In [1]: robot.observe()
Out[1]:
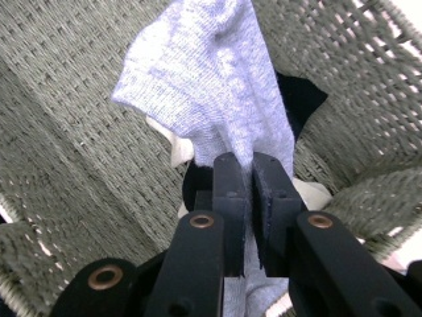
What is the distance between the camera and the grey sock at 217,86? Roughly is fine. 11 centimetres
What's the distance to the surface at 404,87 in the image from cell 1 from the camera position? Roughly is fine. 18 centimetres
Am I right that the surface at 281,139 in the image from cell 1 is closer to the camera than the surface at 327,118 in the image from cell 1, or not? yes
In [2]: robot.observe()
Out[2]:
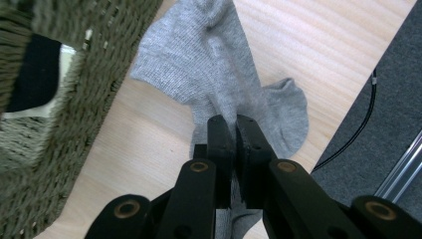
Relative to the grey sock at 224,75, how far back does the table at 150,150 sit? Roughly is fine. 8 centimetres
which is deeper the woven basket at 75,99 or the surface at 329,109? the surface at 329,109
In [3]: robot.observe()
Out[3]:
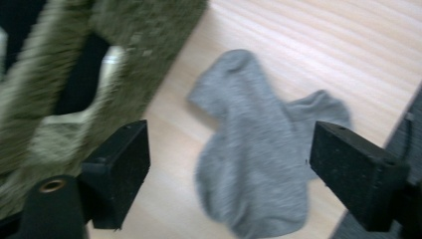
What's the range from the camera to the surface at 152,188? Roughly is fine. 20 centimetres
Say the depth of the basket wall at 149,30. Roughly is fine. 15 centimetres
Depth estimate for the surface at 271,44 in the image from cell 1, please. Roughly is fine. 27 centimetres
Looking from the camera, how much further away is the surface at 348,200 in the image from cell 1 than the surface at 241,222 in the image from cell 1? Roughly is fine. 15 centimetres
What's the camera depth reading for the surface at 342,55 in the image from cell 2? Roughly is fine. 19 centimetres
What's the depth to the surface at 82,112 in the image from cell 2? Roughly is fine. 16 centimetres
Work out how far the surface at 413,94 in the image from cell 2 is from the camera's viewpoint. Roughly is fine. 85 centimetres
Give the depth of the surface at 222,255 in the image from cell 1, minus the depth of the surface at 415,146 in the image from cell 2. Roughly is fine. -81 centimetres
